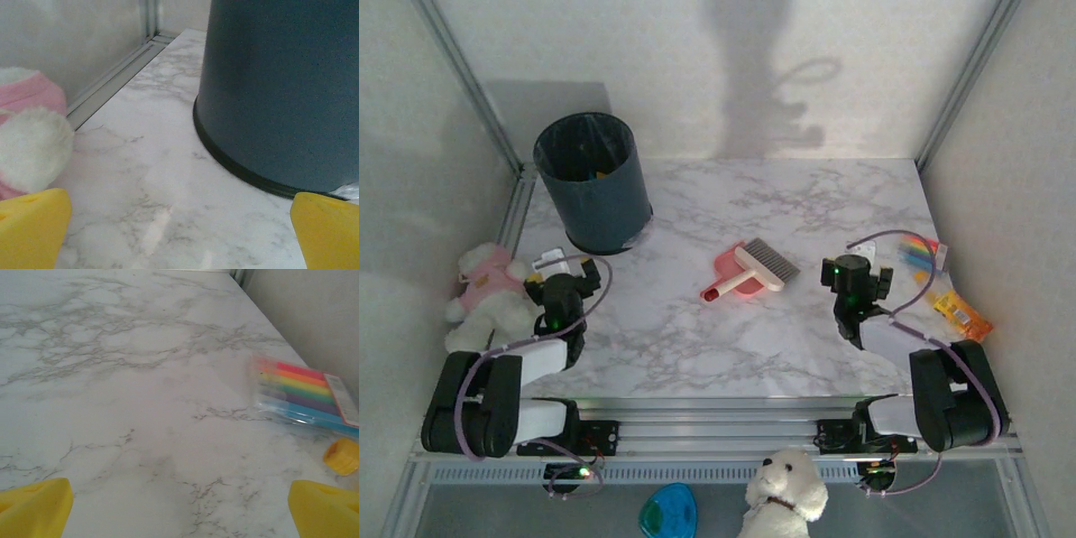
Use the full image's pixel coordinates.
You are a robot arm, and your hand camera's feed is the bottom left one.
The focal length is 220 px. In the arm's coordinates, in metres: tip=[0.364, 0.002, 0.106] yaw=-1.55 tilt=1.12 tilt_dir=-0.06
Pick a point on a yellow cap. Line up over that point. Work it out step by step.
Yellow cap: at (341, 456)
Going straight down, the gripper lands at: (160, 530)
Offset right in the image ≈ 0.153 m
Offset up in the image ≈ 0.059 m
Image right, in the arm's axes = (cos(yaw), sin(yaw)) = (cos(-1.55), sin(-1.55)) = (0.021, -1.000)
Image up, in the arm's axes = (-sin(yaw), cos(yaw)) = (1.000, 0.021)
Move = offset right · image right + offset up · image up = 0.153 · (0.021, -1.000) + 0.059 · (1.000, 0.021) = (0.062, -0.152) m
Goal = tip + move = (0.364, 0.002) + (0.062, -0.152) = (0.426, -0.150) m
Length of the move = √(0.062² + (-0.152)²) = 0.164 m
Already lined up (within 0.02 m)? 0.164 ≥ 0.02, so no
